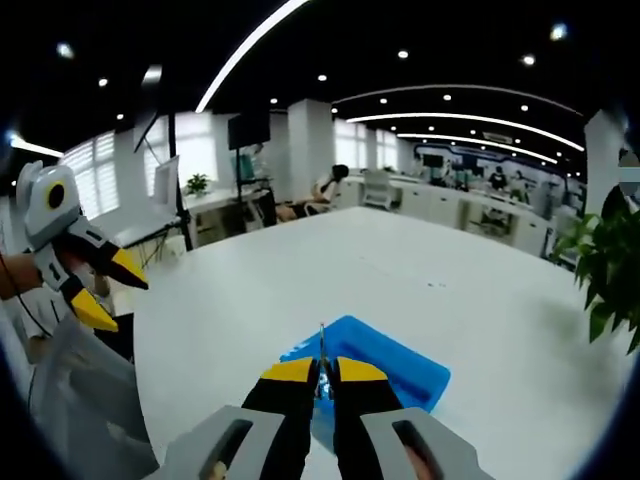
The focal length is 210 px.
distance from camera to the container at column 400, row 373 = 23.0cm
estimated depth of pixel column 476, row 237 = 73.0cm
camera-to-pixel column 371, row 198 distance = 298.3cm
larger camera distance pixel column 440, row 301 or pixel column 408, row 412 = pixel column 440, row 301
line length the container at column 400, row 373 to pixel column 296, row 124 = 456.5cm
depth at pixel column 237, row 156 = 160.5cm
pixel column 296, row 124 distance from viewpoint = 372.9cm
